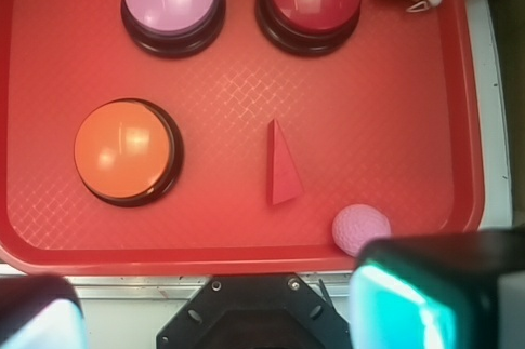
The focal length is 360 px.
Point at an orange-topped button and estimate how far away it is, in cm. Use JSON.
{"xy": [126, 150], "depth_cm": 25.9}
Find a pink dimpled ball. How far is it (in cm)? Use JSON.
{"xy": [361, 227], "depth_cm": 27.1}
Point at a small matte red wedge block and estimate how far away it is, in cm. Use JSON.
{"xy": [280, 162], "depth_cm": 27.8}
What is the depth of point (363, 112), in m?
0.295
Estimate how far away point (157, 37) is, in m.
0.280
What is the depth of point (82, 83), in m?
0.299
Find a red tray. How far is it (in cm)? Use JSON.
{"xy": [390, 99], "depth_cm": 29.6}
